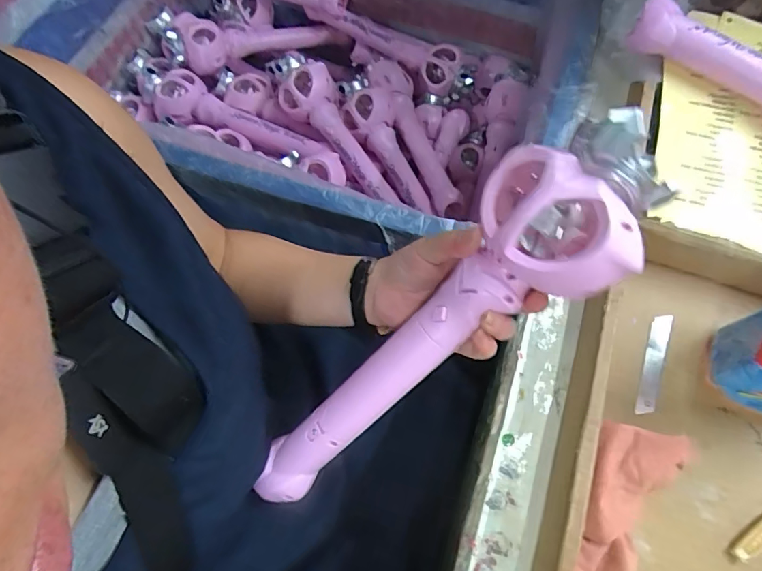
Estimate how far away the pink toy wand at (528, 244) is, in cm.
32.9
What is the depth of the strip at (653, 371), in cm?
43.4
